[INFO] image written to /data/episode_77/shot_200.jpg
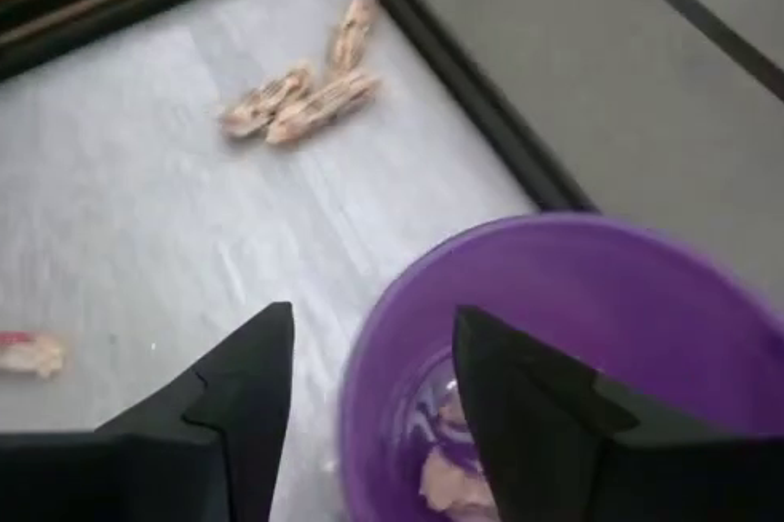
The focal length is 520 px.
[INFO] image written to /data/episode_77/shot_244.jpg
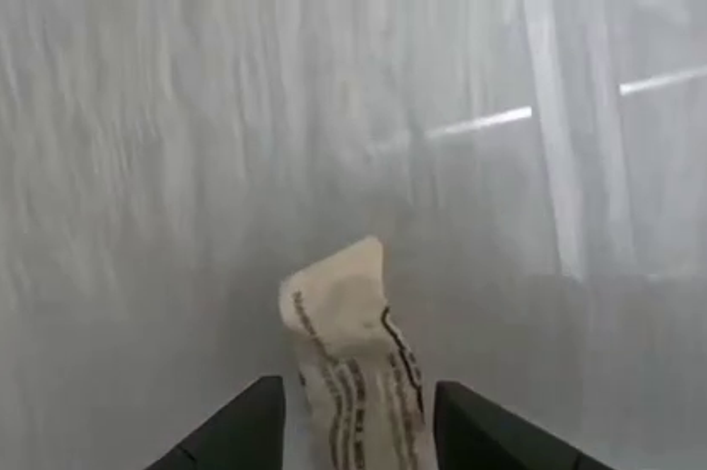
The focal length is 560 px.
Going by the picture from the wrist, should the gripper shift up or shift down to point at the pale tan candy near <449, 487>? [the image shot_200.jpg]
down
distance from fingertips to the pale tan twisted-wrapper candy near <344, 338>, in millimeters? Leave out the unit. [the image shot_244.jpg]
13
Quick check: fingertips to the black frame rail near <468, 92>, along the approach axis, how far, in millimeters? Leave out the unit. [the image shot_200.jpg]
252
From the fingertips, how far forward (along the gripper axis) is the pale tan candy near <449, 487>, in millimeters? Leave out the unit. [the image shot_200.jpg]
98
